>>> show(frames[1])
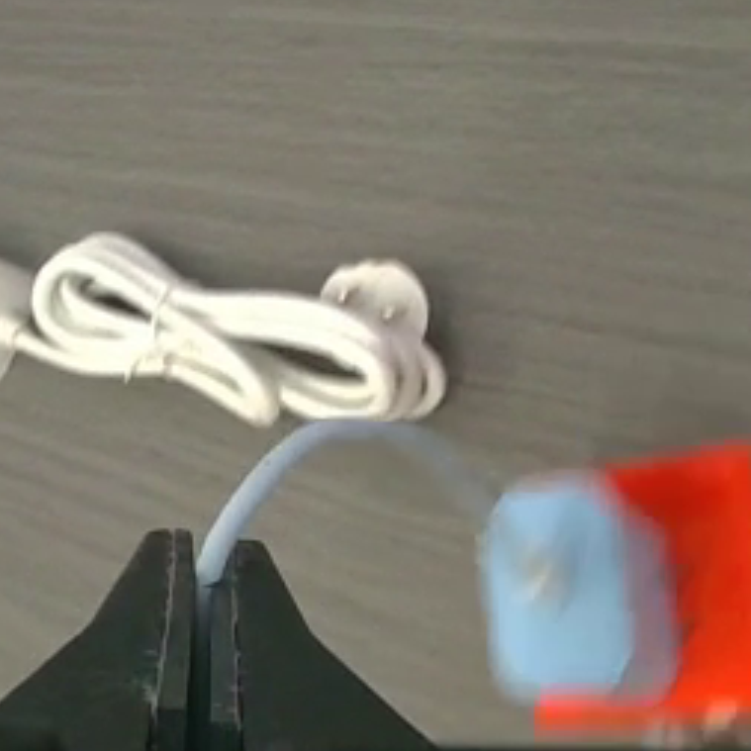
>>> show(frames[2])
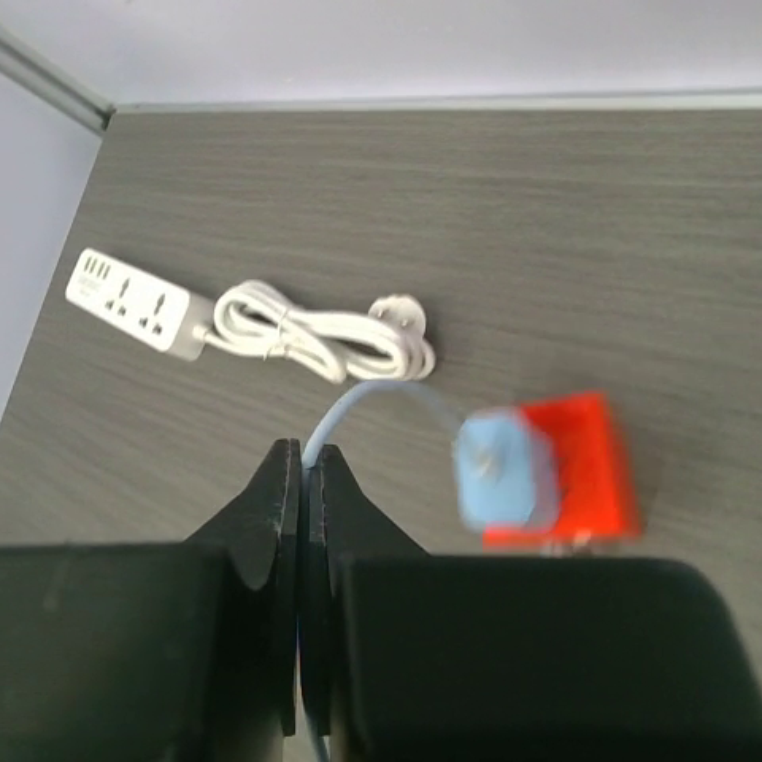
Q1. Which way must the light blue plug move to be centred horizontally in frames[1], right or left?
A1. left

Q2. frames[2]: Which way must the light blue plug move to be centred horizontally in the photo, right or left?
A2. left

